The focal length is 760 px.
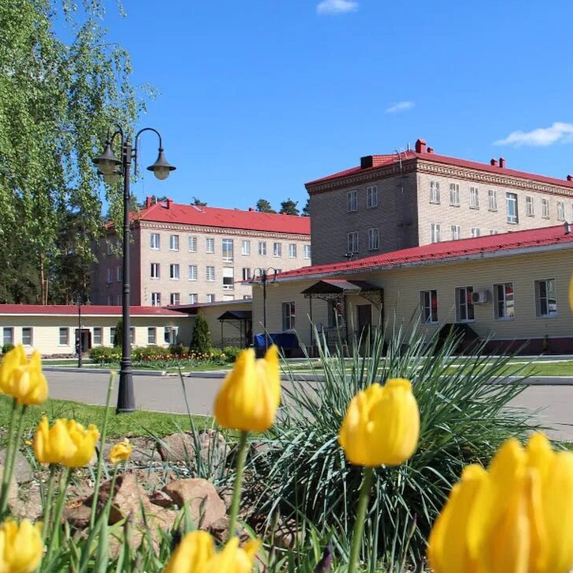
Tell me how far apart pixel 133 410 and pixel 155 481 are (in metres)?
7.76

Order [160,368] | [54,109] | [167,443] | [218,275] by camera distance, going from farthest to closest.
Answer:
[218,275]
[160,368]
[54,109]
[167,443]

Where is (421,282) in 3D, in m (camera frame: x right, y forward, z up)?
(6.03, 34.01, 0.18)

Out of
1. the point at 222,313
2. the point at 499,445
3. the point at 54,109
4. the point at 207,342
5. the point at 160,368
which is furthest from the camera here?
the point at 222,313

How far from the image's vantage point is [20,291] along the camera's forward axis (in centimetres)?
7765

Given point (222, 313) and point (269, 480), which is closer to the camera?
point (269, 480)

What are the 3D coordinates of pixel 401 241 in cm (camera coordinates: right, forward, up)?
(730, 4852, 287)

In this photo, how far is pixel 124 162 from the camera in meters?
14.4

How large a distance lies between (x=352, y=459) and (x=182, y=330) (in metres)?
58.1

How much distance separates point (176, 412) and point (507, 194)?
44686mm

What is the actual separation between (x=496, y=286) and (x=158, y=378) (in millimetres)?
14258

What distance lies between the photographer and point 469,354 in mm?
5479

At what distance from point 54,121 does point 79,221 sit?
13.6ft

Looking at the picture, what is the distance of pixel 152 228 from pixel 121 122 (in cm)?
5088

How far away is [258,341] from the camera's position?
39669 mm

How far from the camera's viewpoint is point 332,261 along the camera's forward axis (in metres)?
53.0

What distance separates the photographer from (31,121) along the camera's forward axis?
14.8m

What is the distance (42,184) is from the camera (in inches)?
628

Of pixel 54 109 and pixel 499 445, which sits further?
pixel 54 109

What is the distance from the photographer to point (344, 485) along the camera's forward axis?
13.9 feet

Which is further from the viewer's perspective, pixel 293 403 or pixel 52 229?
pixel 52 229

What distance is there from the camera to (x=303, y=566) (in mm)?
2513

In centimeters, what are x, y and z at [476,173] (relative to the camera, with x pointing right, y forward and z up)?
(1271, 5090, 757)
